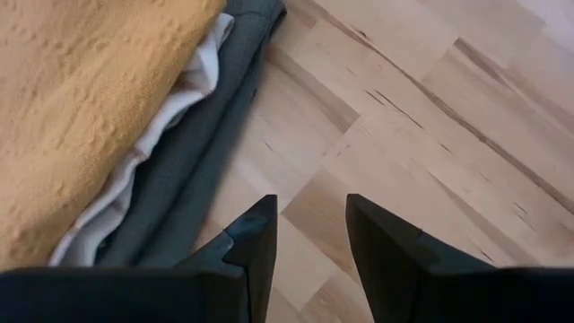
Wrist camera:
Prompt: How far would my fingertips travel in a straight line to get to the grey cloth at (206, 152)?
Response: 0.117 m

